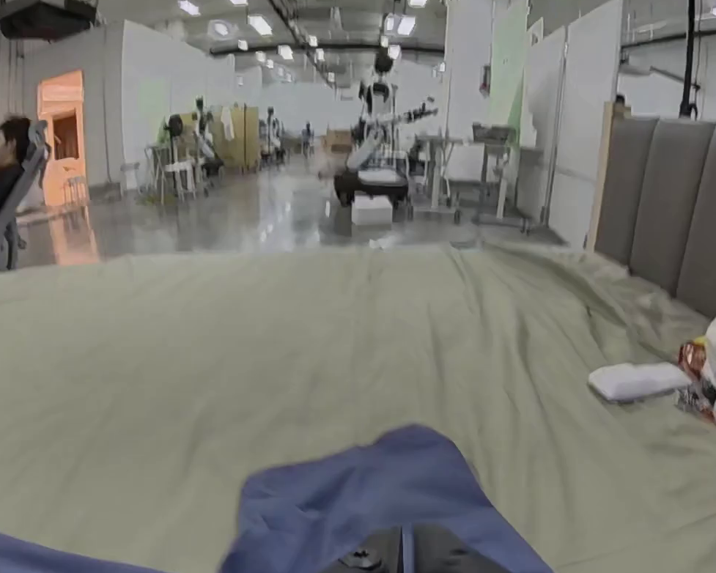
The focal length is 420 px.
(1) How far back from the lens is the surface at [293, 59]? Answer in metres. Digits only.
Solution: 6.533
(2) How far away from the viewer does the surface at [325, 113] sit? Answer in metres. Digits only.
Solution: 6.542
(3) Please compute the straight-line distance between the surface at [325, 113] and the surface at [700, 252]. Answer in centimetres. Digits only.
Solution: 670.5
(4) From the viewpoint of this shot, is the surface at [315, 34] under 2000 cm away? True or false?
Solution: true
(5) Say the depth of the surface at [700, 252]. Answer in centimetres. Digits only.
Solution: 53.9
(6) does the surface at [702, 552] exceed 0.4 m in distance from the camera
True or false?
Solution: false
